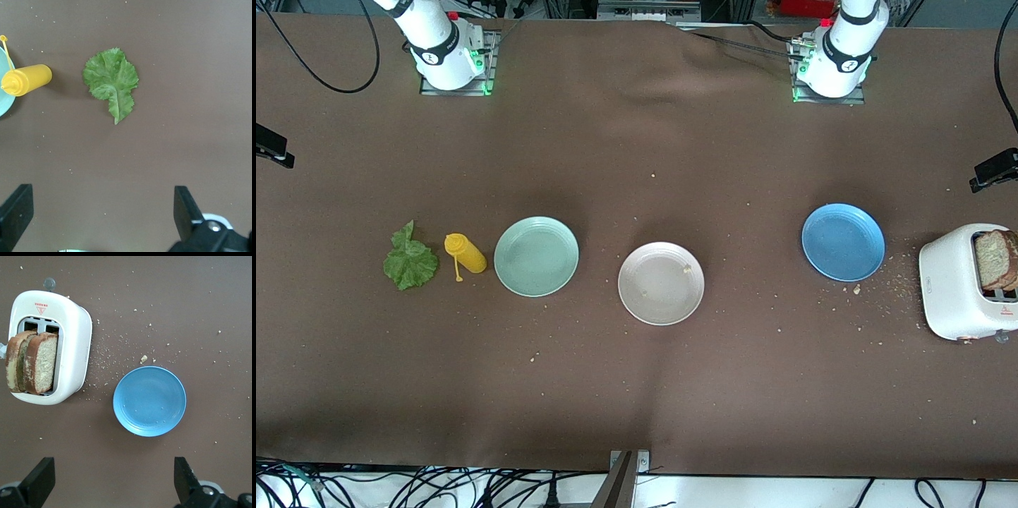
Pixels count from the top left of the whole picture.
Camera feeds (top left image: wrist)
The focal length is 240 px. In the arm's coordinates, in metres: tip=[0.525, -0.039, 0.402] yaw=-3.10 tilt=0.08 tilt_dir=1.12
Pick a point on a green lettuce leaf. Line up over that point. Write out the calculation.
Green lettuce leaf: pixel (113, 80)
Going straight down, the gripper lands at: (121, 97)
Offset right in the picture ≈ -0.020 m
Offset up in the picture ≈ 0.040 m
Picture right, in the arm's axes = (cos(yaw), sin(yaw)) = (cos(-3.10), sin(-3.10)) = (-0.999, -0.042)
Picture up, in the arm's axes = (-sin(yaw), cos(yaw)) = (0.042, -0.999)
Move = offset right × picture right + offset up × picture up = -0.020 × (-0.999, -0.042) + 0.040 × (0.042, -0.999) = (0.022, -0.039) m
Target = tip + move = (0.525, -0.039) + (0.022, -0.039) = (0.547, -0.078) m
Length of the move = √(0.022² + (-0.039)²) = 0.045 m
Already lined up (within 0.02 m)? 0.045 ≥ 0.02, so no
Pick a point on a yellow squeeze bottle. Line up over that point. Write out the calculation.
Yellow squeeze bottle: pixel (27, 79)
Going straight down, the gripper lands at: (121, 97)
Offset right in the picture ≈ -0.162 m
Offset up in the picture ≈ 0.054 m
Picture right, in the arm's axes = (cos(yaw), sin(yaw)) = (cos(-3.10), sin(-3.10)) = (-0.999, -0.042)
Picture up, in the arm's axes = (-sin(yaw), cos(yaw)) = (0.042, -0.999)
Move = offset right × picture right + offset up × picture up = -0.162 × (-0.999, -0.042) + 0.054 × (0.042, -0.999) = (0.164, -0.047) m
Target = tip + move = (0.525, -0.039) + (0.164, -0.047) = (0.689, -0.086) m
Length of the move = √(0.164² + (-0.047)²) = 0.171 m
Already lined up (within 0.02 m)? 0.171 ≥ 0.02, so no
